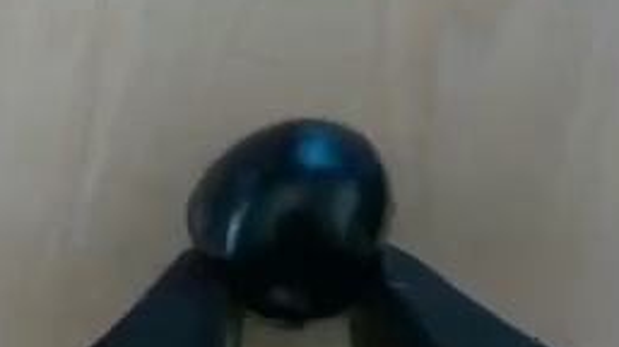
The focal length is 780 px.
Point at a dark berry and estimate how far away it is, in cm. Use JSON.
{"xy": [290, 213], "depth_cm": 9.2}
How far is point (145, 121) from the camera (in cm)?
10.5
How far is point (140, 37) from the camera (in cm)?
10.4
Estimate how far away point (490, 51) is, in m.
0.106
